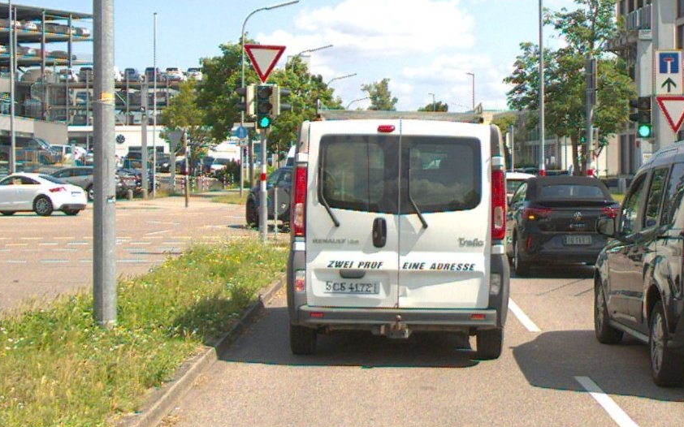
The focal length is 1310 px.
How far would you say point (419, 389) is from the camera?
9.64 metres

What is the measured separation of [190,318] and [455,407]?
3545 millimetres

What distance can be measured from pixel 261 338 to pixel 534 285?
23.7ft

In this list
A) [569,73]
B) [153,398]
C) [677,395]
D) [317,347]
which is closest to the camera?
[153,398]

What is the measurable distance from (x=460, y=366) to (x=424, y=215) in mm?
1301

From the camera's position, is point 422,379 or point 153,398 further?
point 422,379

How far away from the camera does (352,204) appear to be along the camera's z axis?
10515 millimetres

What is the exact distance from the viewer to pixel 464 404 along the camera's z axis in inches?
351

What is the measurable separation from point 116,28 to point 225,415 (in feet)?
13.1

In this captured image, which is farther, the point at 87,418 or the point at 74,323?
the point at 74,323

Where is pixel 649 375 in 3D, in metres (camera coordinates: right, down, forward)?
(2.46, 1.24, 10.40)

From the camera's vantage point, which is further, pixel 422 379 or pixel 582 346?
pixel 582 346

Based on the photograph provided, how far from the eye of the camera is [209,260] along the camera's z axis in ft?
67.4

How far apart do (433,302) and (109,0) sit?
3.61 meters

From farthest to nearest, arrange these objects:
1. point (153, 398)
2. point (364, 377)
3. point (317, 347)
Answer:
point (317, 347) > point (364, 377) > point (153, 398)

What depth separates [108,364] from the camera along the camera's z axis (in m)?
8.66

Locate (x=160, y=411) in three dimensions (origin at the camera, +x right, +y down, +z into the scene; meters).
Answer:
(-1.09, 1.14, 8.07)

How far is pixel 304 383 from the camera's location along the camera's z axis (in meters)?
9.89

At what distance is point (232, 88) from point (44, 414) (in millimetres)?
60470

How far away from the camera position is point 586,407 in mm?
8882

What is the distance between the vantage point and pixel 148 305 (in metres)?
12.4

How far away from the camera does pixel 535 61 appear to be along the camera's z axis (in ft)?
225

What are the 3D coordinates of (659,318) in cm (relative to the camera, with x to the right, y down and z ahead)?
(246, 78, 1008)
